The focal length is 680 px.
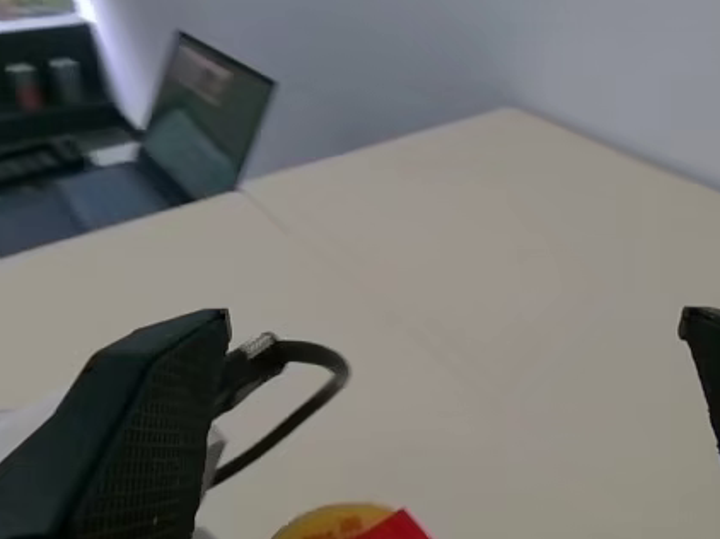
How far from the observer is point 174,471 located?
8.0cm

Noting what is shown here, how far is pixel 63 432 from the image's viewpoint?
67mm

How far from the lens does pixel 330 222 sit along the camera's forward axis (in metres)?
0.623

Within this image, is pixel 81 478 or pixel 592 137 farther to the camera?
pixel 592 137

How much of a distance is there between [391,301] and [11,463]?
462mm

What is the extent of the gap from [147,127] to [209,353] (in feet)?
3.106

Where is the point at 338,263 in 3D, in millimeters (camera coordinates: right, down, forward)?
(-17, -5, 567)

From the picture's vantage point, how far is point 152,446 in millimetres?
73

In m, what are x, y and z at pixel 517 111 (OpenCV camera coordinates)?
(0.201, -0.200, 0.841)

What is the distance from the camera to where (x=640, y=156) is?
744 millimetres

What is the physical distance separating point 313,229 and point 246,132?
0.906ft

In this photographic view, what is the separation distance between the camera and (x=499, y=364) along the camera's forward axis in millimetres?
462

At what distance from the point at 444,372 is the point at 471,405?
34 millimetres

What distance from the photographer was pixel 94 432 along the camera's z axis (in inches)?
2.60

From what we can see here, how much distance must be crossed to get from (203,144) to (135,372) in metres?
0.855

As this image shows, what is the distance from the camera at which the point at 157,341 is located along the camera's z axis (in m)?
0.081

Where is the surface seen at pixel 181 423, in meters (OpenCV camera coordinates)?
(-0.021, 0.019, 0.082)

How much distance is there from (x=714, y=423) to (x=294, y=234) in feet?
1.733

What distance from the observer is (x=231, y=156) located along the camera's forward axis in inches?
33.61
